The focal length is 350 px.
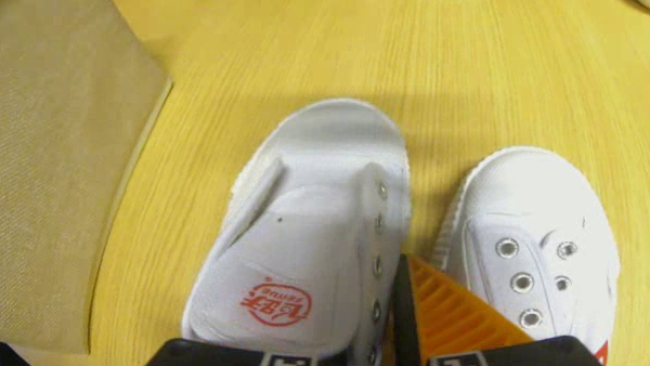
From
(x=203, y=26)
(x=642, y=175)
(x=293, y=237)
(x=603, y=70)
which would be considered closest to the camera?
(x=293, y=237)

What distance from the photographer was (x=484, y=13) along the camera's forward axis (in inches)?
9.79

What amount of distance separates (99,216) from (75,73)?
0.356 feet

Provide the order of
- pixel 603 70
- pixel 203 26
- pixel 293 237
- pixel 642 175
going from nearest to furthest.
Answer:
pixel 293 237 < pixel 642 175 < pixel 603 70 < pixel 203 26

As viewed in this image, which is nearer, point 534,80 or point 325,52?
point 534,80

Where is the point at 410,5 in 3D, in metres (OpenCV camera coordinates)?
(0.072, -0.176, 0.267)

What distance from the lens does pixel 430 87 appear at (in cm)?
22.5

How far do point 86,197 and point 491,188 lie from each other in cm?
23.9

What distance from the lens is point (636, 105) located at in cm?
18.2

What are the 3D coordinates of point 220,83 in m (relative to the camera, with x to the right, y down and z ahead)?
(-0.085, -0.086, 0.263)

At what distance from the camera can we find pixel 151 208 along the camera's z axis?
0.225 m

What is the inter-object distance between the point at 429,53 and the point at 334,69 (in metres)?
0.073

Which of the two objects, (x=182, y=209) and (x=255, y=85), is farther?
(x=255, y=85)

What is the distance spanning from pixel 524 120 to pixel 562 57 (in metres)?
0.085

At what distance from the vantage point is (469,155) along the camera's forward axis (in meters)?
0.198

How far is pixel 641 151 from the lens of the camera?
0.169 metres

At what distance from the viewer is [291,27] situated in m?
0.278

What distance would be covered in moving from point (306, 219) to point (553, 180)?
0.372 ft

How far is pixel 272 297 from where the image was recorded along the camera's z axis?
112 millimetres

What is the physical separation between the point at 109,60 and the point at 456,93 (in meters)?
0.240

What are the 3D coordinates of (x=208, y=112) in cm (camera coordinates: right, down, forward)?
(-8.8, -5.7, 25.2)

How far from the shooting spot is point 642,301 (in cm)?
13.2

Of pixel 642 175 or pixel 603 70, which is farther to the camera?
pixel 603 70
